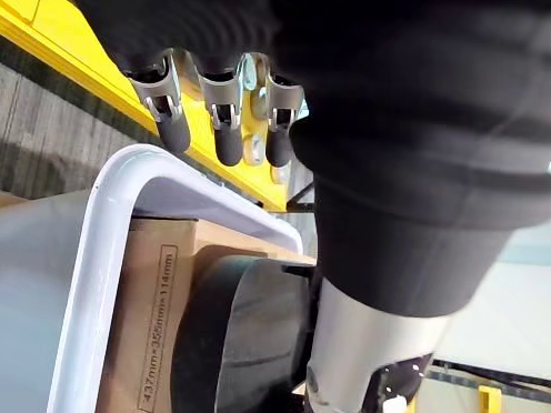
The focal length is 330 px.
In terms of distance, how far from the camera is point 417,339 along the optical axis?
0.246ft

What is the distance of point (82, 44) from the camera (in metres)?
0.505

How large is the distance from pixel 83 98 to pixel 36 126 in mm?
117

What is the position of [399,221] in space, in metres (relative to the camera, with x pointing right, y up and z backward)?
(0.023, -0.003, -0.061)

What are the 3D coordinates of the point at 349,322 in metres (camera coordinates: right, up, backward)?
(0.018, -0.029, -0.082)

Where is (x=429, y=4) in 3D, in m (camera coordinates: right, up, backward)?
(0.020, 0.026, -0.042)

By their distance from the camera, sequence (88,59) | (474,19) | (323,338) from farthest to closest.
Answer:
(88,59), (323,338), (474,19)

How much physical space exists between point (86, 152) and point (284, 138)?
0.678 m

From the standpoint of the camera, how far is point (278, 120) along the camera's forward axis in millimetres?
171

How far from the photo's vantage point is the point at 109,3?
0.259 feet

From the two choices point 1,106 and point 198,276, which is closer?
point 198,276

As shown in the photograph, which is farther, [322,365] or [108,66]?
[108,66]

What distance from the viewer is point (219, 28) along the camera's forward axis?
0.077 meters

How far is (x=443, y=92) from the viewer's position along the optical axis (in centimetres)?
4.7

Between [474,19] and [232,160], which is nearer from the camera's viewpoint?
[474,19]

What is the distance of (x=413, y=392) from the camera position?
0.097m

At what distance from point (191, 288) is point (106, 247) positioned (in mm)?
69

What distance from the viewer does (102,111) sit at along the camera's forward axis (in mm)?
754

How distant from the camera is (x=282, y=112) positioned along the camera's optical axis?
165mm

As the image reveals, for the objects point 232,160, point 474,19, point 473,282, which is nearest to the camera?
point 474,19

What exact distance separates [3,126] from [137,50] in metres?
0.660

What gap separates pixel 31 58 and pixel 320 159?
765 mm

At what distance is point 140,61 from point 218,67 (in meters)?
0.029
